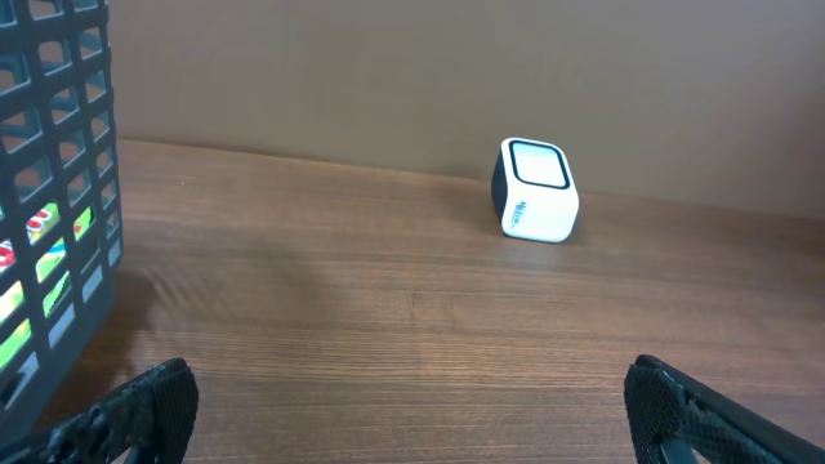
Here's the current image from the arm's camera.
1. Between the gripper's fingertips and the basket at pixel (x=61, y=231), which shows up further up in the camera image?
the basket at pixel (x=61, y=231)
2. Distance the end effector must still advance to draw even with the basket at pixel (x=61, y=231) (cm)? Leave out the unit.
13.4
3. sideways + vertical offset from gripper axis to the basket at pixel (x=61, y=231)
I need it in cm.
19.4 left / 2.8 down
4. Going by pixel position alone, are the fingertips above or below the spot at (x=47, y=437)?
above
